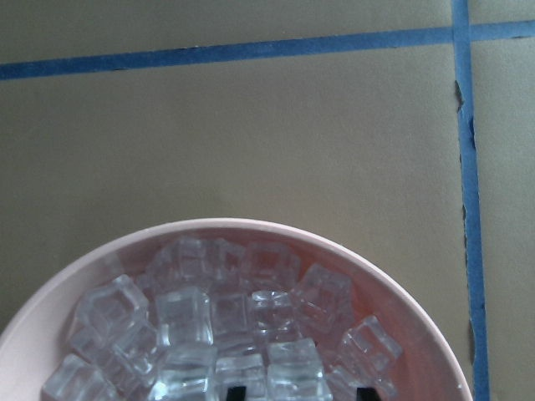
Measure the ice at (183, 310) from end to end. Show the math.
True size ~ 2.5 cm
Opposite edges: (182, 289), (186, 342)
Size in the image = sqrt((186 - 182)**2 + (342 - 289)**2) = 53 px
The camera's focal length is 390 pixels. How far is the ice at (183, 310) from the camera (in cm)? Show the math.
Distance = focal length * true size / size in the image = 390 * 2.5 / 53 = 18.4 cm
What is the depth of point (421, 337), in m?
0.16
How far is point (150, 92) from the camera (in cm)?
24.3
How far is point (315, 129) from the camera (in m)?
0.24
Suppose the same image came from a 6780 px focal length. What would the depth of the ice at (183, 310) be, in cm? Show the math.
Distance = focal length * true size / size in the image = 6780 * 2.5 / 53 = 319.8 cm
